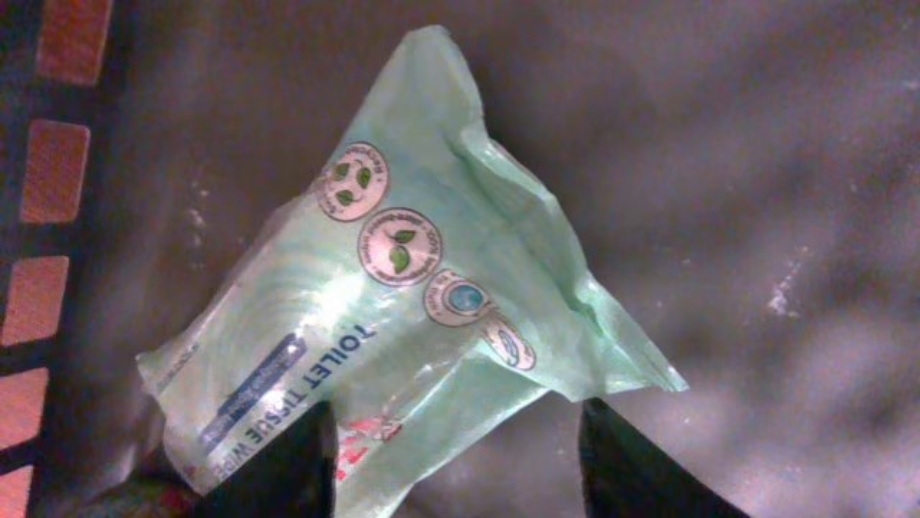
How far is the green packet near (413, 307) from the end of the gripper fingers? 0.027 m
